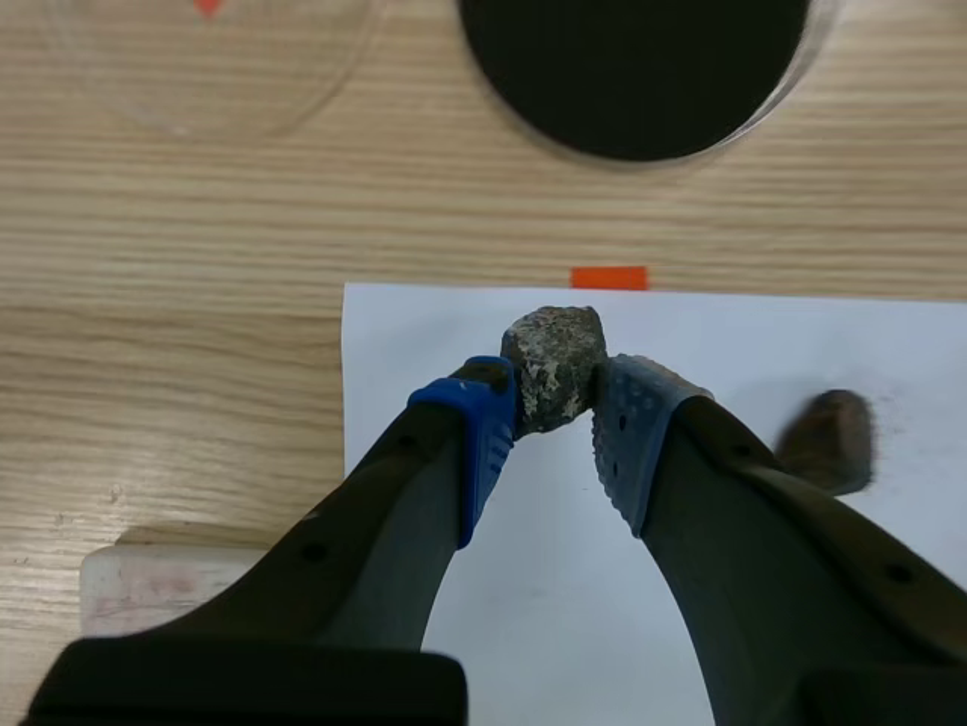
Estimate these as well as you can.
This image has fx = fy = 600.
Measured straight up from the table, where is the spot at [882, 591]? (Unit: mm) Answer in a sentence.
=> Its height is 95 millimeters.
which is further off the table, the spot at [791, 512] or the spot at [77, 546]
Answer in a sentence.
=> The spot at [791, 512] is higher.
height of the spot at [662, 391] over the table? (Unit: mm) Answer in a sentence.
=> Its height is 44 millimeters.
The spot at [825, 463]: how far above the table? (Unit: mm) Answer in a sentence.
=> Its height is 17 millimeters.
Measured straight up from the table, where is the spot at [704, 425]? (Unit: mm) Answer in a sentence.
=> It's 54 millimeters up.
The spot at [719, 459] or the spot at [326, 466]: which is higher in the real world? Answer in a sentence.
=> The spot at [719, 459] is higher.
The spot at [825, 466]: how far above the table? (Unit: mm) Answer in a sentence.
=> Its height is 17 millimeters.
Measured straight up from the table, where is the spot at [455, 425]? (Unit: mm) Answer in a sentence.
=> It's 52 millimeters up.
